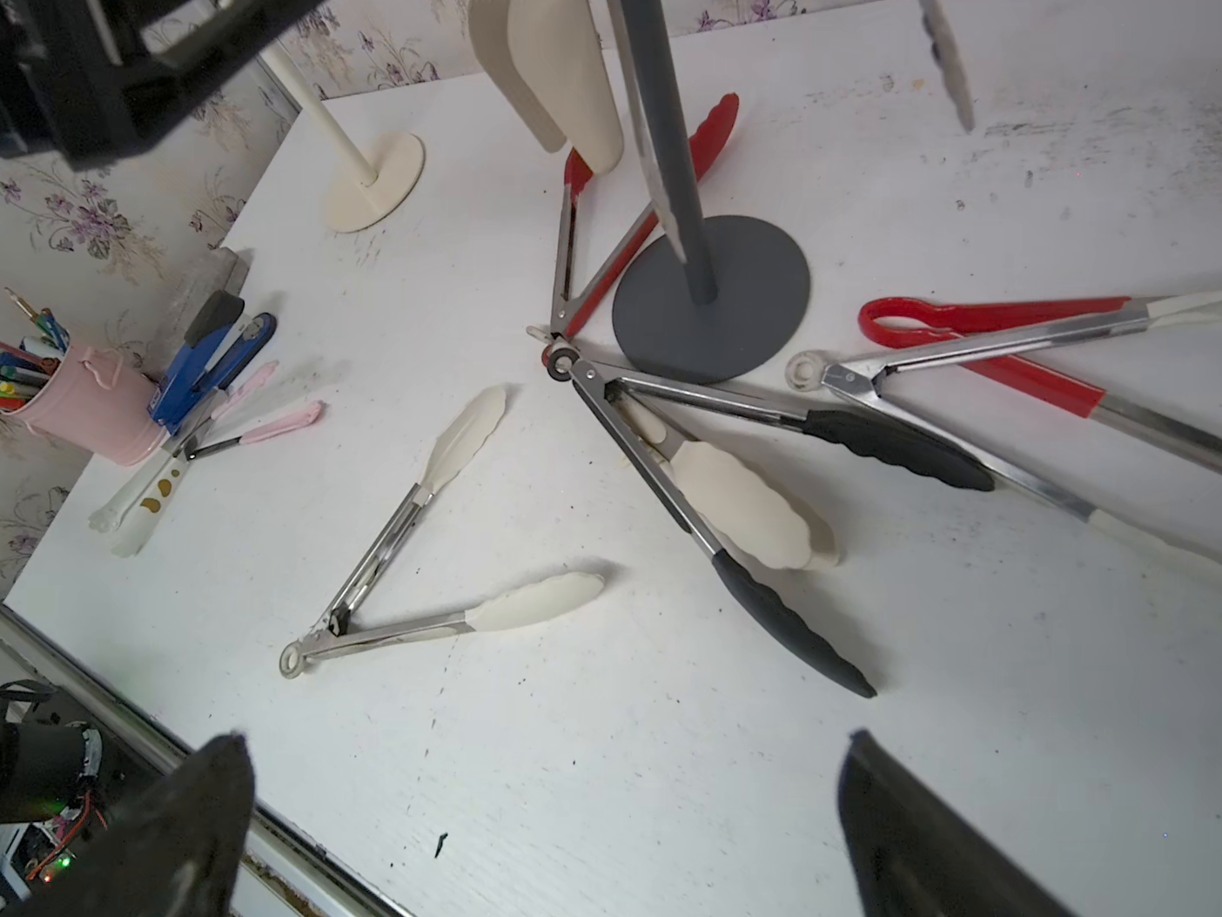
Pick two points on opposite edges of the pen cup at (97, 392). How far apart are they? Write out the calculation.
Real size ~ 9.6 cm
Opposite edges: (78, 445), (114, 351)
Size in the image = sqrt((114 - 78)**2 + (445 - 351)**2) = 101 px
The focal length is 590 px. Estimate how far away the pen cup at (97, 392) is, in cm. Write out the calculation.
Depth = focal length * real size / size in the image = 590 * 9.6 / 101 = 56.1 cm
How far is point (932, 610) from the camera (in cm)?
29.7
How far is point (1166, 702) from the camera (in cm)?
25.0
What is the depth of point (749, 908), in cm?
27.7
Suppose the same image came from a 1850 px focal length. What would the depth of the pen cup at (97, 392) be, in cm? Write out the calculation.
Depth = focal length * real size / size in the image = 1850 * 9.6 / 101 = 175.8 cm
